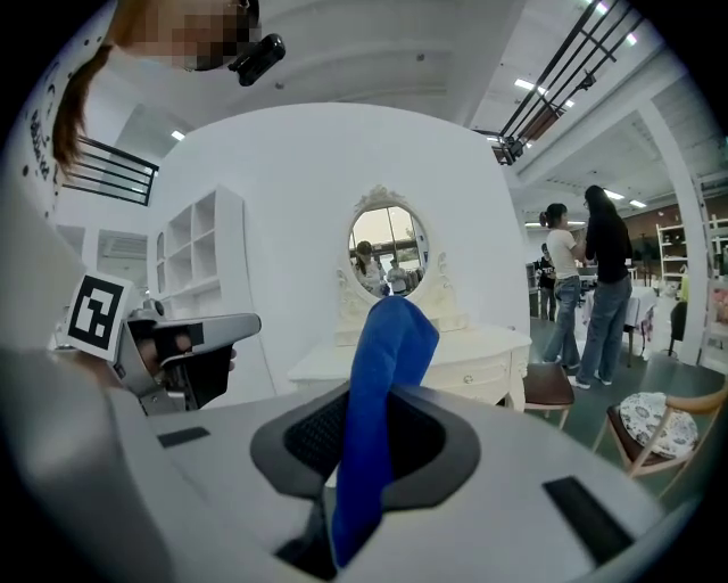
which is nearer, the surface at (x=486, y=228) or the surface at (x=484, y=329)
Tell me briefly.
The surface at (x=484, y=329).
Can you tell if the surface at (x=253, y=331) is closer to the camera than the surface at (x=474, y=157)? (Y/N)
Y
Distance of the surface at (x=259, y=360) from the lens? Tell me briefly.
106.0 cm, roughly.
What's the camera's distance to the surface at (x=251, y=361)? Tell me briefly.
Close to 99.2 cm.
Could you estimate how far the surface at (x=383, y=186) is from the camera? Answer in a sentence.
The surface at (x=383, y=186) sits about 90.9 cm away.
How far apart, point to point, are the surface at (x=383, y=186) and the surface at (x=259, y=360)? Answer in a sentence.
I'd say 140.8 cm.
